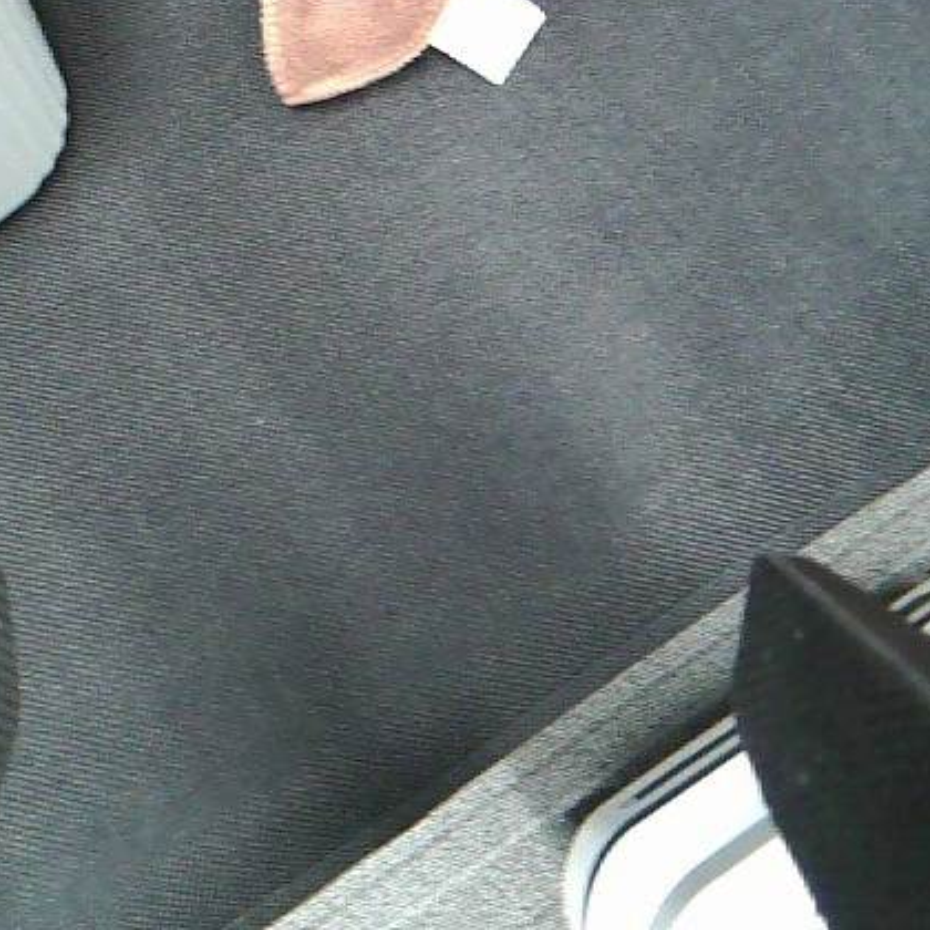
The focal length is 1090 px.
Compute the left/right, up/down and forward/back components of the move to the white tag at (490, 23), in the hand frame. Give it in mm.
41 millimetres right / 46 millimetres up / 263 millimetres forward
